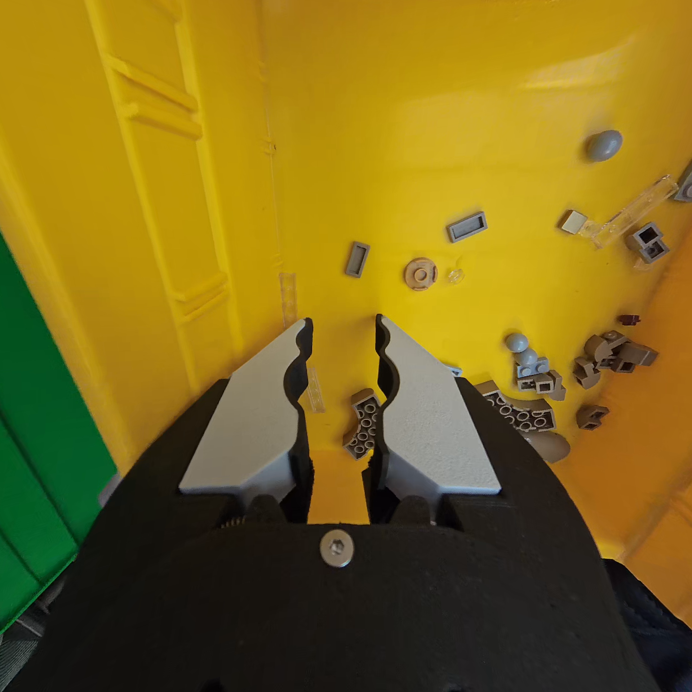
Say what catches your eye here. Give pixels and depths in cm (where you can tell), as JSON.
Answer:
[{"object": "clear bar", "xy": [633, 211]}, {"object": "curved tan brick", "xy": [362, 423], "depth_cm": 17.7}, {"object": "yellow bin", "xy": [374, 150], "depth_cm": 12.1}, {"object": "round tan plate", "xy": [421, 274], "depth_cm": 14.1}, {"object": "green bin wall", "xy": [45, 430], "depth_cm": 17.4}]

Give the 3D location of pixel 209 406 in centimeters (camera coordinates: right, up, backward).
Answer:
(-3.9, -1.7, -8.4)

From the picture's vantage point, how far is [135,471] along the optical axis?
0.219ft

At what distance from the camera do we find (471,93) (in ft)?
0.36

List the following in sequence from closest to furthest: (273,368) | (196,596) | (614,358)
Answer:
(196,596)
(273,368)
(614,358)

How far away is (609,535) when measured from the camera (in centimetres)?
15.8

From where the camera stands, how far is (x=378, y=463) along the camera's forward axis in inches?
2.98

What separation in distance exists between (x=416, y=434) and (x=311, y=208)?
109mm

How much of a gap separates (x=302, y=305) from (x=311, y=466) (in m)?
0.10

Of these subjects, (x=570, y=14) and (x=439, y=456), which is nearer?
(x=439, y=456)

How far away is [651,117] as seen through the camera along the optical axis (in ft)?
0.36

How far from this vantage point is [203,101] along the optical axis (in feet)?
0.26

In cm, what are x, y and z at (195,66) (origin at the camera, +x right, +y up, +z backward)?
(-3.9, 7.3, -7.6)

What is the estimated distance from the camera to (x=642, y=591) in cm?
22.9

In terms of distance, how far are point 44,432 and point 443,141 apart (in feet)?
0.87

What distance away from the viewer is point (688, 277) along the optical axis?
0.13m

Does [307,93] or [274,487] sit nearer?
[274,487]
